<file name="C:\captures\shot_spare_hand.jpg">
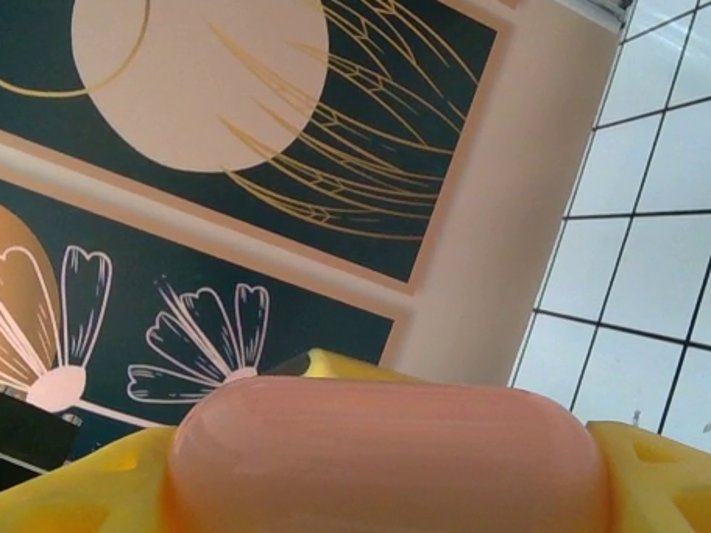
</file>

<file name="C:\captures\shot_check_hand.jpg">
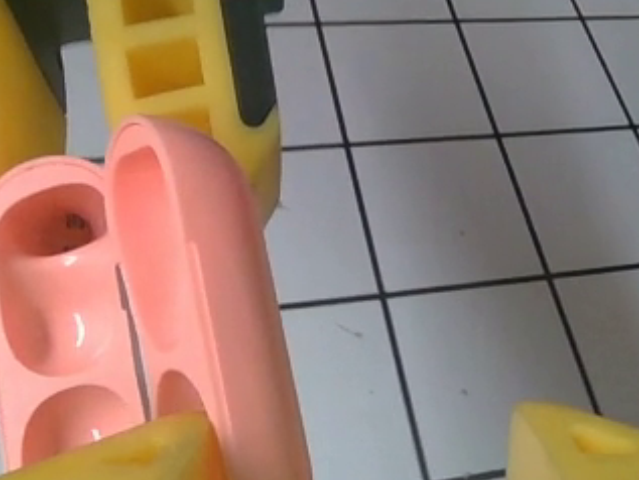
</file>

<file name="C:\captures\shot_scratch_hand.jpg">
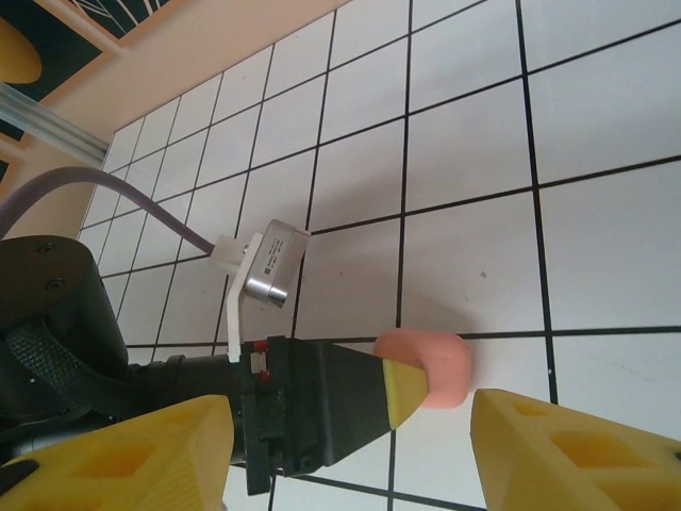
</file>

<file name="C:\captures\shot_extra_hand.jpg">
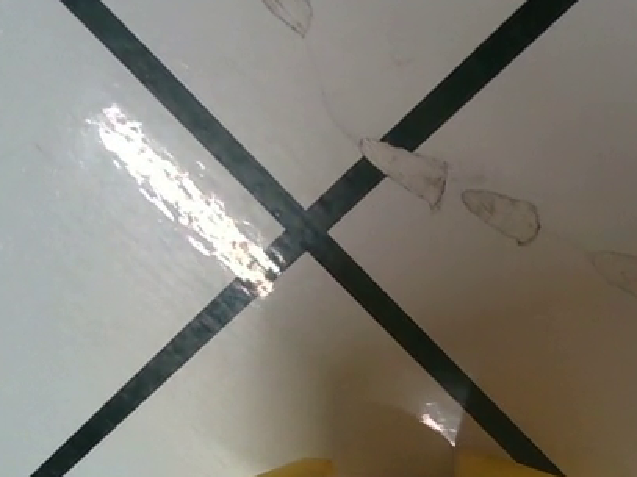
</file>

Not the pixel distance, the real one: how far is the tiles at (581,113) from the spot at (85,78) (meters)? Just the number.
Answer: 0.06
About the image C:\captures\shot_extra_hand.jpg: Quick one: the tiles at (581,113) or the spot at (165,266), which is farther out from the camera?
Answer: spot at (165,266)
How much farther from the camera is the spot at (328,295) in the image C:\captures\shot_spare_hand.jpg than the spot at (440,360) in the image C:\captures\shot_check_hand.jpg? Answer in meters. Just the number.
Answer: 0.24
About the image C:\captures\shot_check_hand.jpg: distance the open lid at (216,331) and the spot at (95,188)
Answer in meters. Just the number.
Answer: 0.04
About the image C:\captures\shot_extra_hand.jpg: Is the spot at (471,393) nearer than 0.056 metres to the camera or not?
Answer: No.
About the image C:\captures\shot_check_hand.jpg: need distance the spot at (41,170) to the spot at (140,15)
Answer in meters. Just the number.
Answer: 0.03
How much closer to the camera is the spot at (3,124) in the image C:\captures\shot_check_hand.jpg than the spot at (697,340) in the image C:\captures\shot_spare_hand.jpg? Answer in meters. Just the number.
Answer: 0.30
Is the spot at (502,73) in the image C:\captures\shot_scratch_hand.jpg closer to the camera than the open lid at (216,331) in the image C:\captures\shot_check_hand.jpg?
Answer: No.
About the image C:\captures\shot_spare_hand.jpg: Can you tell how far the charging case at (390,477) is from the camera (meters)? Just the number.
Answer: 0.07
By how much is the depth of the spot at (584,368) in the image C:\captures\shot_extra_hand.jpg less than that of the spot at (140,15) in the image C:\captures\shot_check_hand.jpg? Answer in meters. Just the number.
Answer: 0.04
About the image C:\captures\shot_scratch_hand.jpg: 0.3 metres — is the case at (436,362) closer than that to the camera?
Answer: Yes.
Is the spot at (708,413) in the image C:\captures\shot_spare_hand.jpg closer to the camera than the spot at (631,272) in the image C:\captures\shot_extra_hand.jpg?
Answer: No.
